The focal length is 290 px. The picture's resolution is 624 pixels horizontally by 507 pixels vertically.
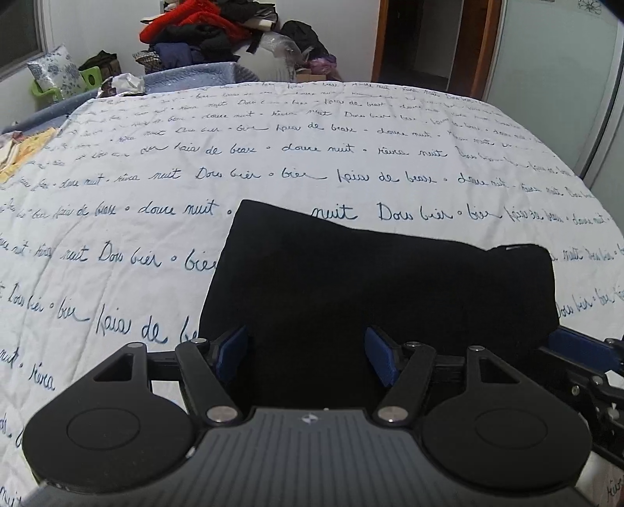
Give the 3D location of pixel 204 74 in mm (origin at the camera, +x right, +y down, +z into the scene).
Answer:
(-365, -659, 815)

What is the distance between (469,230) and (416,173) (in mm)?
107

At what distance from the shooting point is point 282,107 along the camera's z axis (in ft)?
1.573

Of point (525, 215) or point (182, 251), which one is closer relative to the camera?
point (182, 251)

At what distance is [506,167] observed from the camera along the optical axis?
1.204 feet

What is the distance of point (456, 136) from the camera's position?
16.59 inches

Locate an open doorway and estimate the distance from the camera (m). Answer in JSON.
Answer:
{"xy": [424, 39], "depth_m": 2.690}

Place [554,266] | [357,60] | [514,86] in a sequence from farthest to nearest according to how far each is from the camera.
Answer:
1. [357,60]
2. [514,86]
3. [554,266]

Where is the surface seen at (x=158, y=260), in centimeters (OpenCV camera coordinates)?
(-13.5, -0.2, 23.7)

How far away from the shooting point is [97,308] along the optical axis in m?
0.201

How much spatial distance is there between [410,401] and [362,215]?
0.230 meters

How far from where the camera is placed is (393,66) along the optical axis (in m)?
2.740

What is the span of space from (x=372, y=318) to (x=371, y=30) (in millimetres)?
2518

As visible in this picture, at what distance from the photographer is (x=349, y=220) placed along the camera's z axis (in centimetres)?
27.3

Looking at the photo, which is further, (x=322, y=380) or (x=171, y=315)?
(x=171, y=315)

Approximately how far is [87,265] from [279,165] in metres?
0.246

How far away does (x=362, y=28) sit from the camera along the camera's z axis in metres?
1.738

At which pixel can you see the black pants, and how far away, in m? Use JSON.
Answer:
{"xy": [374, 288], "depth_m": 0.183}

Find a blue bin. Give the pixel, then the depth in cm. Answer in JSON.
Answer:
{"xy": [194, 76], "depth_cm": 81.3}

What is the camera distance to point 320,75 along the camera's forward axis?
179.5cm
